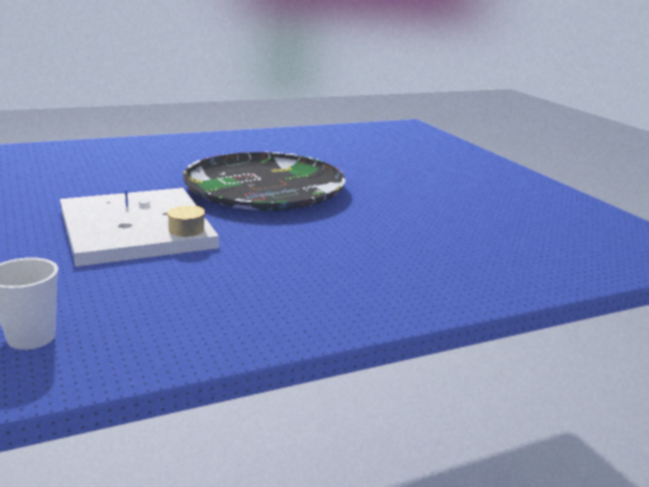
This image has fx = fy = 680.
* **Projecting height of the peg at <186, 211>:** 2.7 centimeters
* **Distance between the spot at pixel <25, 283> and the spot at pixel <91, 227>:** 23.2 centimeters
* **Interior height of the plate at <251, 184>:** 2.1 centimeters
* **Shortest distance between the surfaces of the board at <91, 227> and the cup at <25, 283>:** 14.4 centimeters
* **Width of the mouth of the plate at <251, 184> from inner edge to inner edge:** 26.7 centimeters
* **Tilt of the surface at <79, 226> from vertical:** 90 degrees
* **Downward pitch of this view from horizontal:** 24 degrees
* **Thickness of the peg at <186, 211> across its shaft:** 5.0 centimeters
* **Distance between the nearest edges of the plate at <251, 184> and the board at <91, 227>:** 0.7 centimeters
